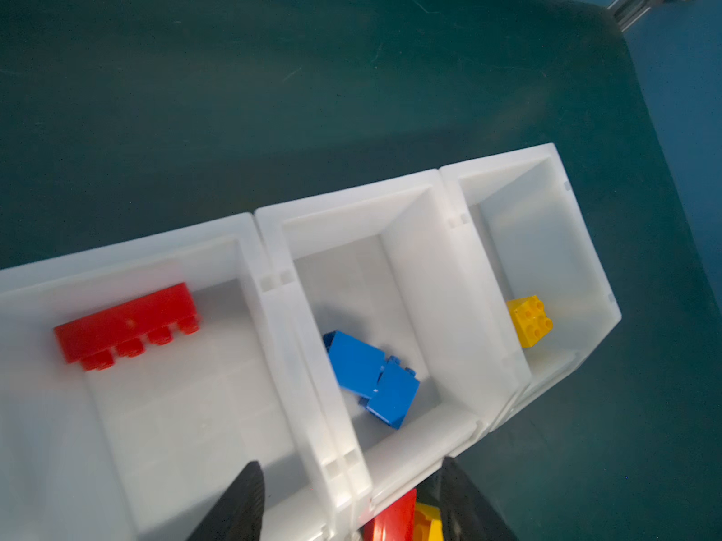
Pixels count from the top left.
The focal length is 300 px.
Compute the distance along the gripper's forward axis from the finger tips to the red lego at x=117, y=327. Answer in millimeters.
76 millimeters
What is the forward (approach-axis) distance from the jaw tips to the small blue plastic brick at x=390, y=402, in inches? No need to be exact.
4 inches
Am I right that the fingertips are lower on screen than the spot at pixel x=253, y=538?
no
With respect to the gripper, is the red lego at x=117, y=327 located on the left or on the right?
left
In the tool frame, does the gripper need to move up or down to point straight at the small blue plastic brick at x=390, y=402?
down
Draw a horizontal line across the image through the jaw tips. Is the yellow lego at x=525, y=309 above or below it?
above
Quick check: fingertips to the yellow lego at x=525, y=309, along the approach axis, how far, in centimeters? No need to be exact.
15 centimeters
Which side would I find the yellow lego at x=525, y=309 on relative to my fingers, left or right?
right
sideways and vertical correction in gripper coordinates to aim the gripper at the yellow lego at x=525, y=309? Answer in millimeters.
147 millimeters to the right, 36 millimeters down
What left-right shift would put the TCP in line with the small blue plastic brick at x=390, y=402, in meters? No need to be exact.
0.03 meters to the right
